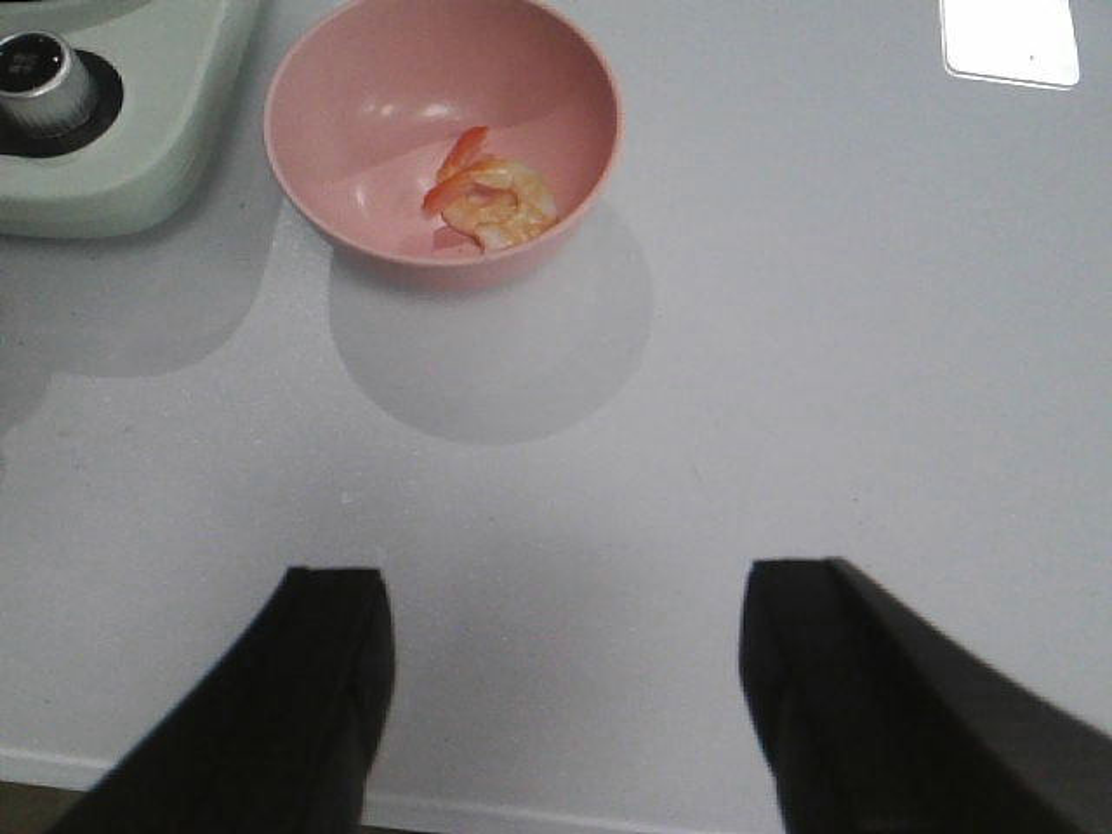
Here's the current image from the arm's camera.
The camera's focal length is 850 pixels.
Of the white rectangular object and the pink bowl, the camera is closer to the pink bowl.
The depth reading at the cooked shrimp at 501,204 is 352 mm.
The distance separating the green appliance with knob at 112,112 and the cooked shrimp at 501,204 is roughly 146 mm.
